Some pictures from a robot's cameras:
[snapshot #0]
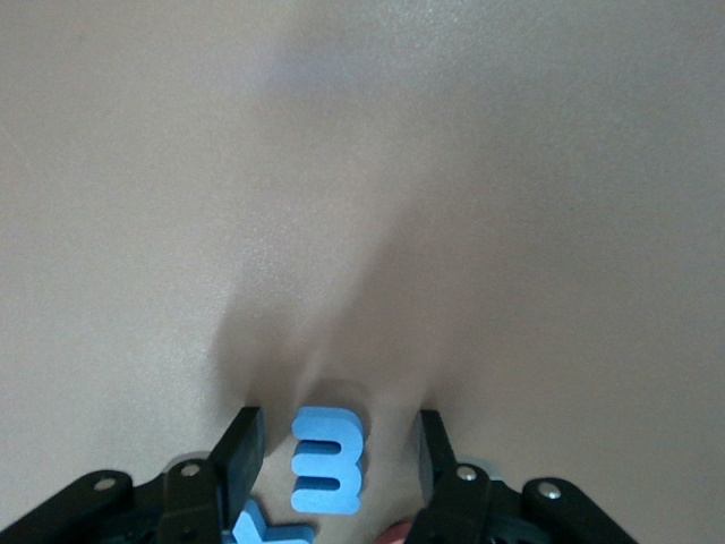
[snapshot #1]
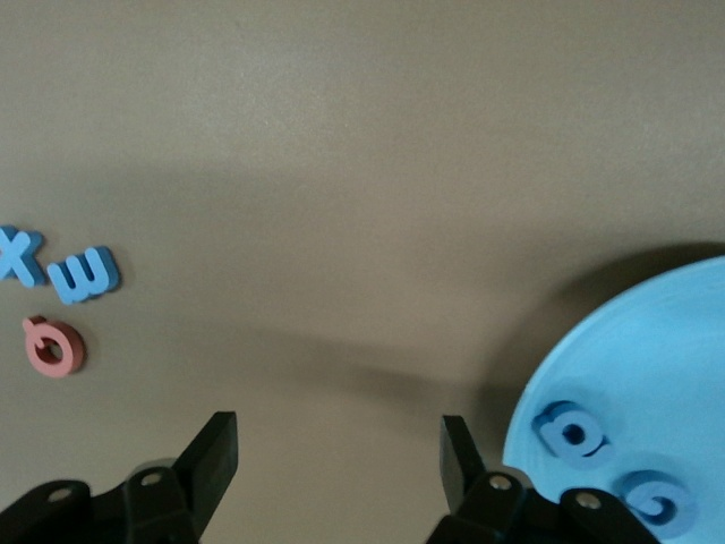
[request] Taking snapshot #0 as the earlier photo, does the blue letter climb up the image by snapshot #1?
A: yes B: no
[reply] A
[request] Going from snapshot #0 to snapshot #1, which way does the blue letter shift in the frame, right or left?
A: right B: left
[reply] B
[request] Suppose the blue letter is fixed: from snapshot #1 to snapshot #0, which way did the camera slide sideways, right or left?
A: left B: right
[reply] A
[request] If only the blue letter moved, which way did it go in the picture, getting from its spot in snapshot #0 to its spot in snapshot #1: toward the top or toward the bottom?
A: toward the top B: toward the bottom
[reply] A
